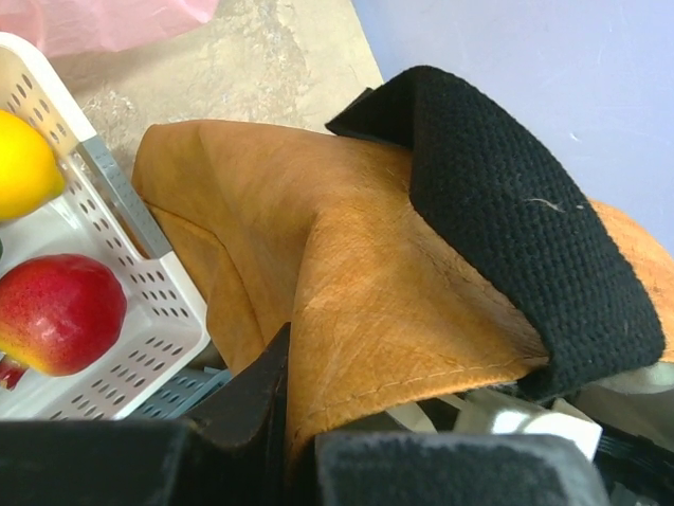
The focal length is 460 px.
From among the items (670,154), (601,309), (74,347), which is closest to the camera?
(601,309)

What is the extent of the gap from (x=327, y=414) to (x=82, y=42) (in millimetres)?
255

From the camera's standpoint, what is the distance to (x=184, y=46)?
0.38 meters

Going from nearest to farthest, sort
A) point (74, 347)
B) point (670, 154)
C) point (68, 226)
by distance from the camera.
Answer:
point (74, 347), point (68, 226), point (670, 154)

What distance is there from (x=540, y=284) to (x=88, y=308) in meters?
0.26

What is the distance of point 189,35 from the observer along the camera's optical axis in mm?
387

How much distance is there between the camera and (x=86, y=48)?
0.24 metres

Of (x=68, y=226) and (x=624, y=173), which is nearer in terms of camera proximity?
(x=68, y=226)

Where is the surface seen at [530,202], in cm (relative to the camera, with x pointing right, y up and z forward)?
(3.3, 0.9, 7.8)

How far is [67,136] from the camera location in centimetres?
25.9

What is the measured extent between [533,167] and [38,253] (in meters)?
0.33

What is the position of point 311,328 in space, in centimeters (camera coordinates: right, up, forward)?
(-0.5, -1.4, 8.7)

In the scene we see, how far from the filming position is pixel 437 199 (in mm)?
83

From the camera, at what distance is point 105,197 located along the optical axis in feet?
0.92

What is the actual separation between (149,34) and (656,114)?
45.0cm

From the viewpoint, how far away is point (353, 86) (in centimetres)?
51.6

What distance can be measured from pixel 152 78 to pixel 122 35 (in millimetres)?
113

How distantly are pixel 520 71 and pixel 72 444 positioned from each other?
1.808ft

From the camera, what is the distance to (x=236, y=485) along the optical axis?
1.95 inches

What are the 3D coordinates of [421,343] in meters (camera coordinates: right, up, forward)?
(0.015, -0.016, 0.081)

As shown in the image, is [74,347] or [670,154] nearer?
[74,347]

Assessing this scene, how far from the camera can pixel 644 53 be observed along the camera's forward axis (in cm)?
41.6

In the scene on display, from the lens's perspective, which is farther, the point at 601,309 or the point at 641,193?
the point at 641,193
